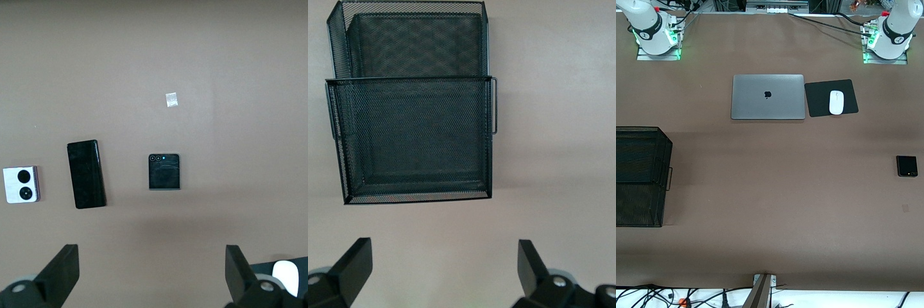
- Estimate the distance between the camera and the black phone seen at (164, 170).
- roughly 56.6 cm
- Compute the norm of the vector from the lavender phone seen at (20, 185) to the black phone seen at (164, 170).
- roughly 34.2 cm
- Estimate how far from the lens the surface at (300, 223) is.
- roughly 54.4 cm
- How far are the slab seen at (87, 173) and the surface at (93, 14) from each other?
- roughly 36.0 cm
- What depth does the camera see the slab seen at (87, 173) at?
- roughly 58.7 cm
